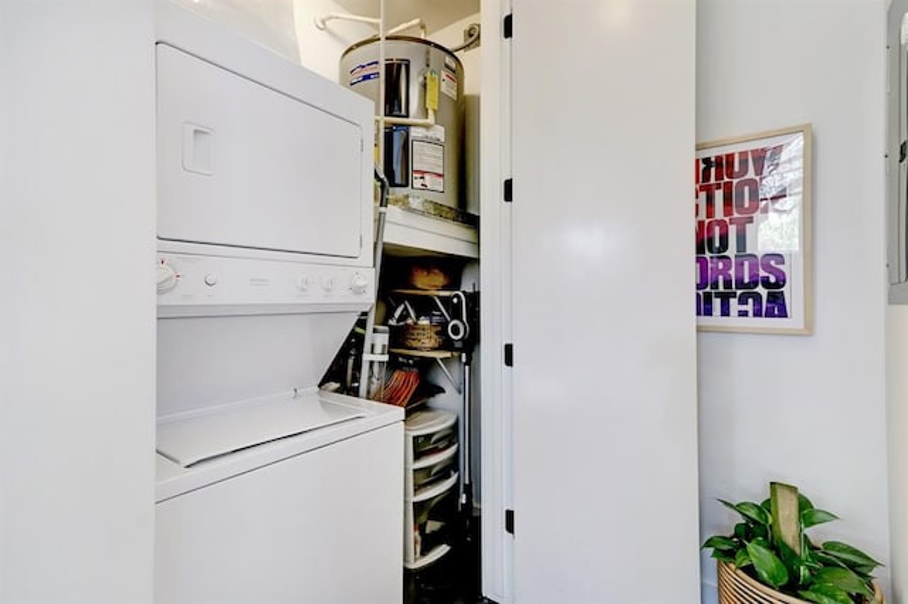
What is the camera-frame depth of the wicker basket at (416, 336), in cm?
216.2
